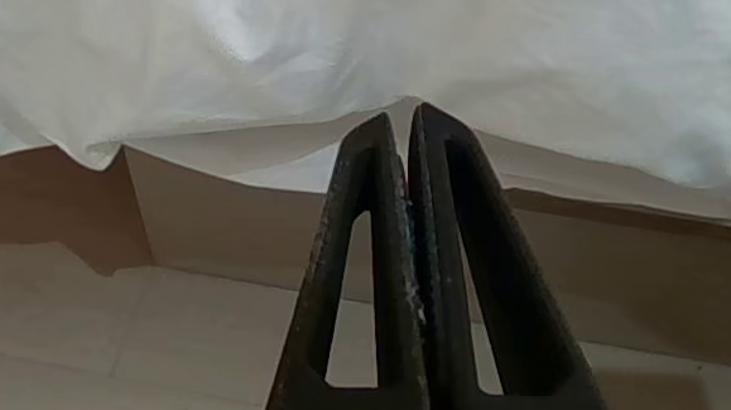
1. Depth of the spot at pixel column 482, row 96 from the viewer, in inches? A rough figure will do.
About 16in.
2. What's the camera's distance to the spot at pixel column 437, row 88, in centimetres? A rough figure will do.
About 42cm.
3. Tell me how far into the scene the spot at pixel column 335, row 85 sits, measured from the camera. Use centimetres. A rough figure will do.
About 44cm.
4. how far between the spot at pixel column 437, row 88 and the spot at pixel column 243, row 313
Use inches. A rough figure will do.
About 19in.
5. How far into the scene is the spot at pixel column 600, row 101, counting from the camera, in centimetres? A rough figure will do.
About 40cm.
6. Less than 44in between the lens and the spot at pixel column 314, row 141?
Yes.
